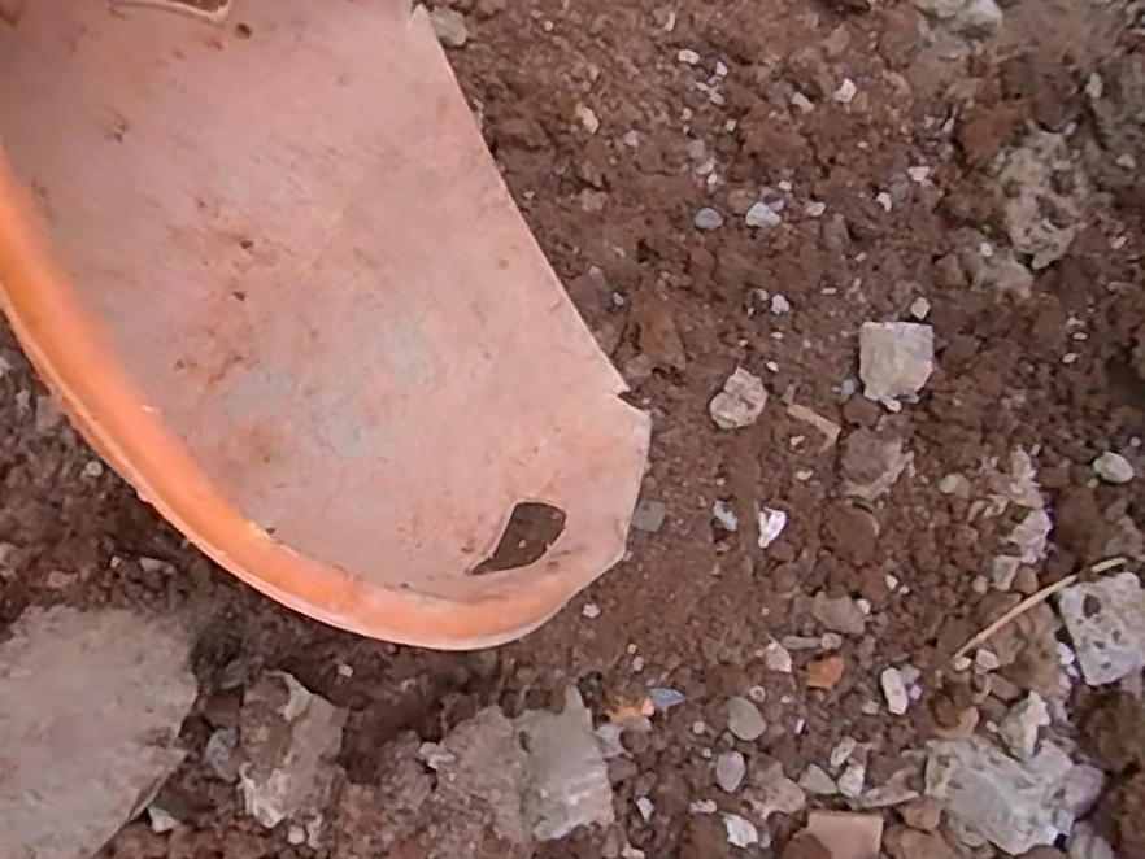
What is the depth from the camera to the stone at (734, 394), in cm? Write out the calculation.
Opposite edges: (759, 377), (719, 428)
Physical size across the view: about 5.4 cm
Size in pixels = sqrt((759 - 719)^2 + (428 - 377)^2) = 65 px
Focal length: about 890 px
Distance = focal length * physical size / size in pixels = 890 * 5.4 / 65 = 73.9 cm
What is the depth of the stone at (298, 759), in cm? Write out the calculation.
Opposite edges: (273, 670), (273, 827)
Physical size across the view: about 9.5 cm
Size in pixels = 827 - 670 = 157 px
Distance = focal length * physical size / size in pixels = 890 * 9.5 / 157 = 53.9 cm
